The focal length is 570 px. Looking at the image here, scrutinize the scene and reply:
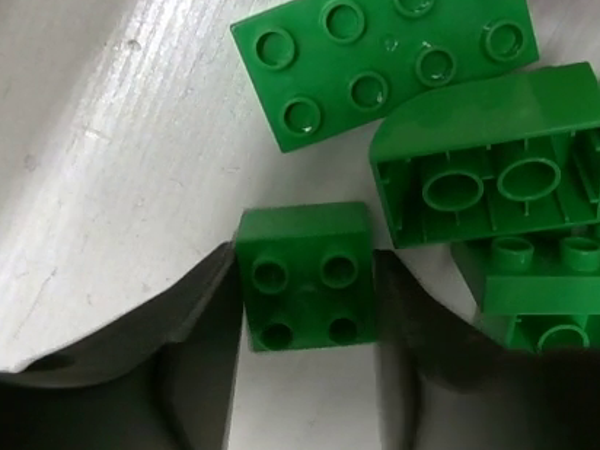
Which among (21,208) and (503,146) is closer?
(503,146)

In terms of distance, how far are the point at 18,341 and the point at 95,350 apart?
97 mm

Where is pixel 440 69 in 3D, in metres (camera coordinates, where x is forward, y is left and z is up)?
(0.125, -0.031, 0.035)

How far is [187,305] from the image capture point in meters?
0.103

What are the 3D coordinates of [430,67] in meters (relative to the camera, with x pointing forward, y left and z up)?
(0.125, -0.029, 0.035)

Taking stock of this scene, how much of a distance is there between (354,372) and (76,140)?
0.323 ft

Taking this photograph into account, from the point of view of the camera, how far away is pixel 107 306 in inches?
6.32

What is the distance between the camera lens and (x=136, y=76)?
0.136 meters

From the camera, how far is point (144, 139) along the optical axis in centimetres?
14.2

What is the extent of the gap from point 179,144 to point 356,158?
44mm

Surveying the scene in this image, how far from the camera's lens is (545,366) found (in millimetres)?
40

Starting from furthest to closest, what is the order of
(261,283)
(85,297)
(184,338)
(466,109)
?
1. (85,297)
2. (261,283)
3. (466,109)
4. (184,338)

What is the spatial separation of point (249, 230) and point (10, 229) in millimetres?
65

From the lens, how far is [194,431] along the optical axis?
9.5 centimetres

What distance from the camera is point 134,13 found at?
0.130m

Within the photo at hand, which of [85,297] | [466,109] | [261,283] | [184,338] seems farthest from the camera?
[85,297]

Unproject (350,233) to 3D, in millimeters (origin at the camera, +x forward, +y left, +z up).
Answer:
(130, -11, -2)

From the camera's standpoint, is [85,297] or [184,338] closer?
[184,338]

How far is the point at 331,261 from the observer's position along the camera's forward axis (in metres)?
0.133

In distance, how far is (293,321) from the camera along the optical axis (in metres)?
0.139

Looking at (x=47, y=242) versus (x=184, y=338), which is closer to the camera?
(x=184, y=338)

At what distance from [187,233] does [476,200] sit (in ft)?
0.244
